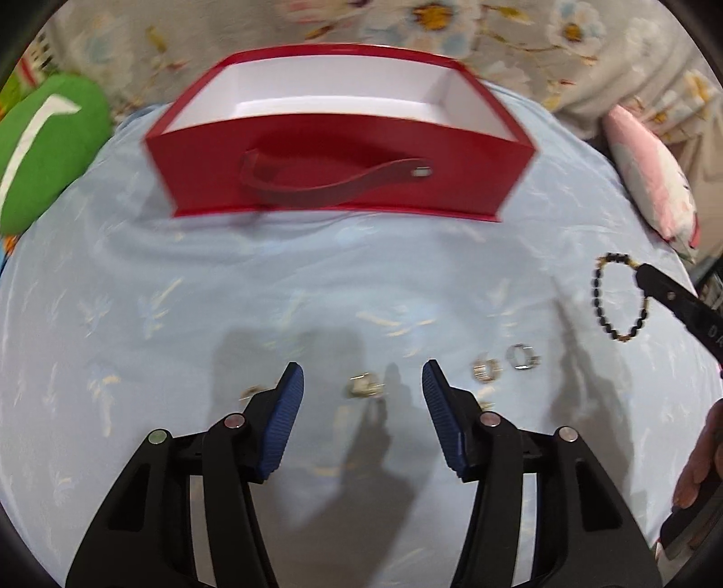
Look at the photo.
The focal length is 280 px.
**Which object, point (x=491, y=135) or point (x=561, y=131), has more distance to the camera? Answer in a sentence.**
For point (x=491, y=135) versus point (x=561, y=131), the deeper object is point (x=561, y=131).

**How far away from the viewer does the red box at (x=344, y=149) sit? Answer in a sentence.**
Looking through the camera, the red box at (x=344, y=149) is about 181 mm away.

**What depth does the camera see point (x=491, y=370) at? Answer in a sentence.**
The range from the camera to point (x=491, y=370) is 171 mm.

